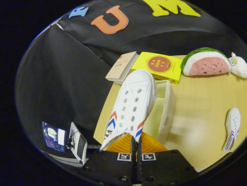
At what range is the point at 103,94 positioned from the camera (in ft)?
3.190

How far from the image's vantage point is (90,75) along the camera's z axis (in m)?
0.844

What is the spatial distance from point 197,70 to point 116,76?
438 mm

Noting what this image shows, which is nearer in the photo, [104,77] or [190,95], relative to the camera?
[190,95]

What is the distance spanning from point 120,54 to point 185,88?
0.641 metres

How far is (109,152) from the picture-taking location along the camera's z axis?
0.220ft

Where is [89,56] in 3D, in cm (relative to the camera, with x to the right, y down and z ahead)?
(-39.2, -44.6, 77.7)

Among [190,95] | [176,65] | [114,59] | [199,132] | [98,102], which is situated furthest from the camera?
[98,102]

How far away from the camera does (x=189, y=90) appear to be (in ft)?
0.968

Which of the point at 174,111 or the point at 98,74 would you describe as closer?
the point at 174,111

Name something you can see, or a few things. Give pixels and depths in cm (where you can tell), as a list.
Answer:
- table (203,103): 22.5 cm
- shoe (130,105)

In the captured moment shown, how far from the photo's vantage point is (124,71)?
1.556 feet

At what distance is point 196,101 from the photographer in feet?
0.830

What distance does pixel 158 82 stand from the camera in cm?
24.4

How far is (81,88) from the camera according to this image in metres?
0.826

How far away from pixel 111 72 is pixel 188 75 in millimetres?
482

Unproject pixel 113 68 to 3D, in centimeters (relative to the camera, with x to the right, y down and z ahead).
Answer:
(-7.9, -20.4, 57.4)

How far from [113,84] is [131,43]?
1.443ft
